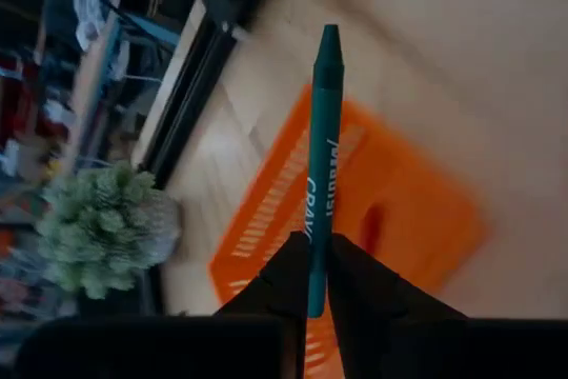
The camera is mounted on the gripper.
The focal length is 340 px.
Prompt: in my own camera frame should I move up or down so I'm pointing straight at the teal stick located at <328, 67>
Response: For pointing at the teal stick located at <328, 67>, the required shift in the wrist image is up.

